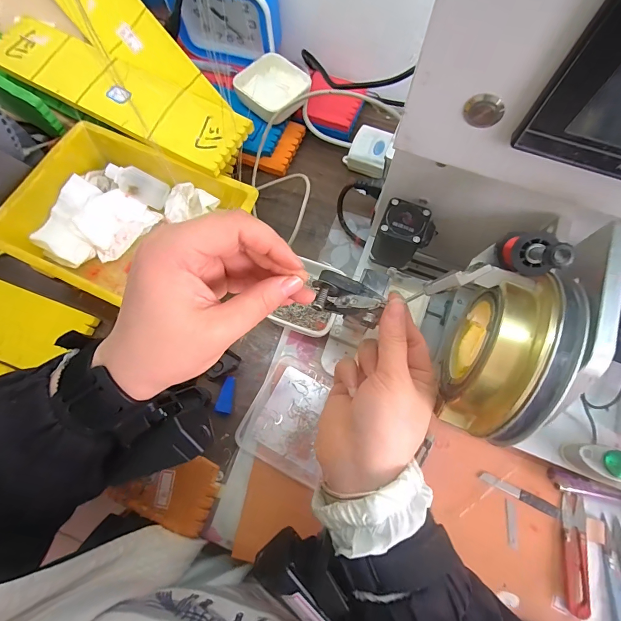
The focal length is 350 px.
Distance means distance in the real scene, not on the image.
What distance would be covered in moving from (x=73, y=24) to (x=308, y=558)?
2.125 ft

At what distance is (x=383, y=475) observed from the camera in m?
0.219

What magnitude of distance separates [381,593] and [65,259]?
461 mm

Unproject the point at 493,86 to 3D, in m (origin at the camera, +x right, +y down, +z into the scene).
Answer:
(0.100, -0.122, 0.197)

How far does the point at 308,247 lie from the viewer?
1.494ft

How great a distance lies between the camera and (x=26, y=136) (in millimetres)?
507

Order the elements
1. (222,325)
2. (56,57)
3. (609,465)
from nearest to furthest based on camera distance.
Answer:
(222,325) → (609,465) → (56,57)

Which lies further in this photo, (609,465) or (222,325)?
(609,465)

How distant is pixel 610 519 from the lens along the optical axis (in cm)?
34.7

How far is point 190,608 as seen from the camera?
0.738 ft

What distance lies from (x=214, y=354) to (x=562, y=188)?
255 mm

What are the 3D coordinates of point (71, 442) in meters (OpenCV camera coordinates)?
(-0.137, 0.075, 0.200)

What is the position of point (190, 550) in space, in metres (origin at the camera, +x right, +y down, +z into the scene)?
(-0.113, 0.225, 0.327)

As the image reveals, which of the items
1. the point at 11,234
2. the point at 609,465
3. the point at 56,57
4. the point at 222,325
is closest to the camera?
the point at 222,325

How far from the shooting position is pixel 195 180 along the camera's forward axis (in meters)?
0.411

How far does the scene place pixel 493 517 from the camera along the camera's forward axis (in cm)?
34.4

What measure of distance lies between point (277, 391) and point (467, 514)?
0.731 ft

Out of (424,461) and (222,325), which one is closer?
(222,325)

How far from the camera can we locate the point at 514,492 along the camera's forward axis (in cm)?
35.1

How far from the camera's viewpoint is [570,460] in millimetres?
339

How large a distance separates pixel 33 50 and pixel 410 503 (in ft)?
2.128

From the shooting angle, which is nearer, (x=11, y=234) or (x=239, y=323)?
(x=239, y=323)

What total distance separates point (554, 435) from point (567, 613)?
0.154 metres
